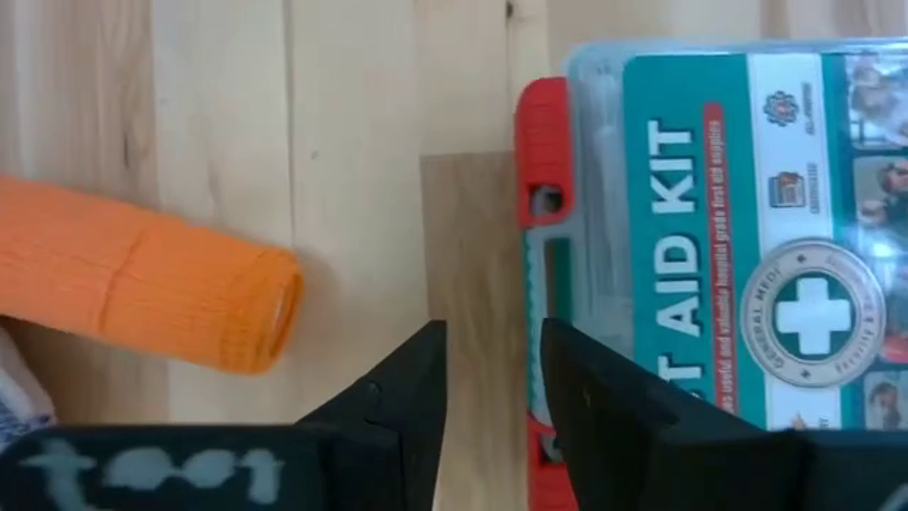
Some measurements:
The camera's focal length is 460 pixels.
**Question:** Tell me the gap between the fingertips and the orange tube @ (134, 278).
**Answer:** 0.093m

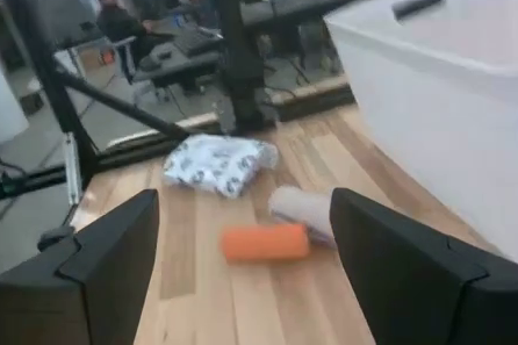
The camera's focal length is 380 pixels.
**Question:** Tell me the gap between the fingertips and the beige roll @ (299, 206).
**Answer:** 0.382m

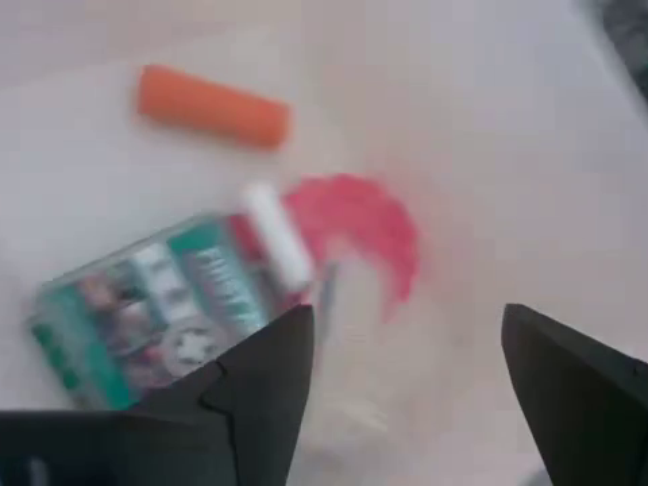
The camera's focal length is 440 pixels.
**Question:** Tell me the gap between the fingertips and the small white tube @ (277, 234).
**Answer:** 0.201m

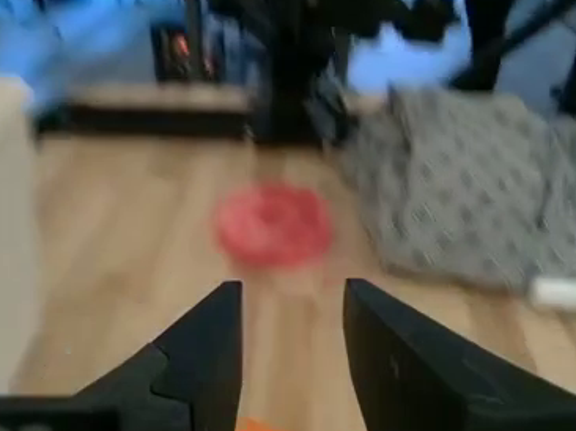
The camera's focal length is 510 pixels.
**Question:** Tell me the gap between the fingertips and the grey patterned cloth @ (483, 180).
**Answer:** 0.439m

